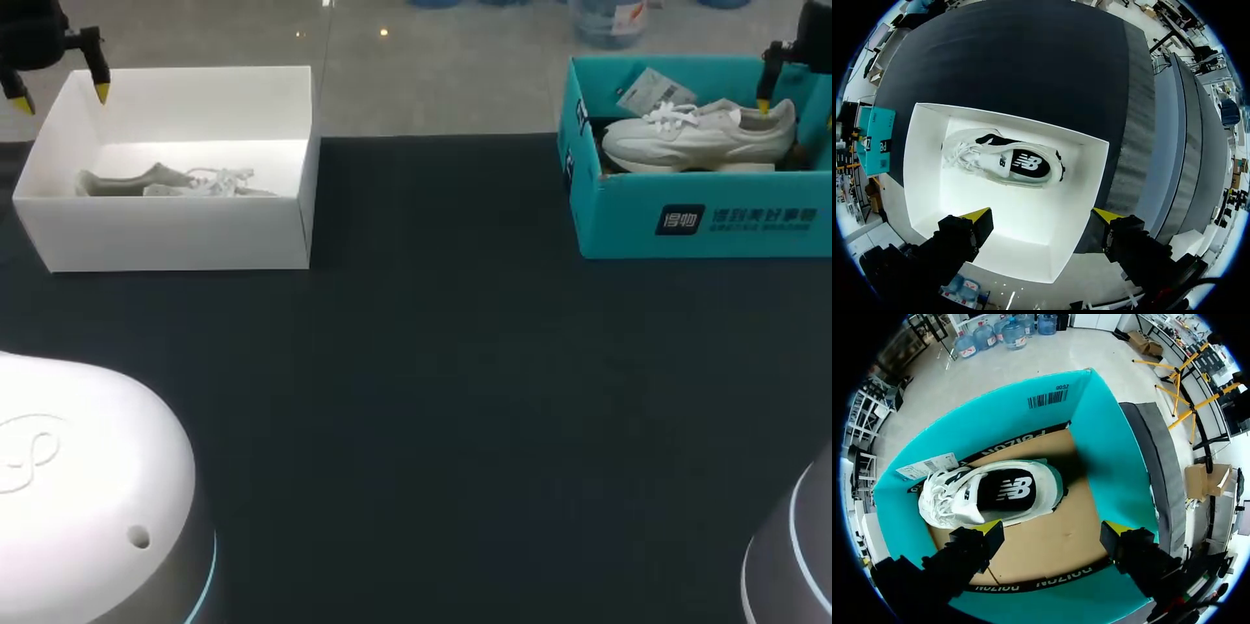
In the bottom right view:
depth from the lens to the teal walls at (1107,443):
12.8 cm
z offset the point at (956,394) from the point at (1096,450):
86.6 cm
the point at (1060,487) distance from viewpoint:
14.7 cm
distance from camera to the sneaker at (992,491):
18.8 cm
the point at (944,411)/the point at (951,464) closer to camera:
the point at (951,464)
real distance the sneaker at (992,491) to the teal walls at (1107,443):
16.9 cm
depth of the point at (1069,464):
23.6 cm
